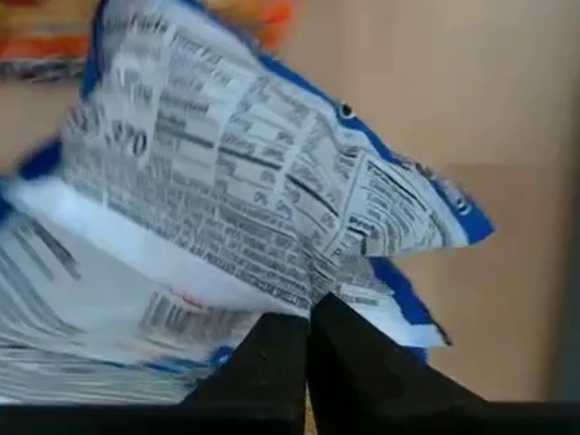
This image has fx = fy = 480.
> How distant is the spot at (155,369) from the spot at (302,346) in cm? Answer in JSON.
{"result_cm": 4.6}
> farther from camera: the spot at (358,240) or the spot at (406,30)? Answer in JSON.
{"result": "spot at (406,30)"}
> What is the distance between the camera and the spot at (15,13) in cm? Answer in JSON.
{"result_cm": 13.1}
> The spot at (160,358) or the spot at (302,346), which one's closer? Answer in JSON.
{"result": "spot at (302,346)"}
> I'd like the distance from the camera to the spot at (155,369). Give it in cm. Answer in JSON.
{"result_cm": 10.5}
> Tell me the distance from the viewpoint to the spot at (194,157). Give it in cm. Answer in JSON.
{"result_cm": 9.7}
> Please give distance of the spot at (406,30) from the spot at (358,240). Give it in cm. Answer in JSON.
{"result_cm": 10.8}
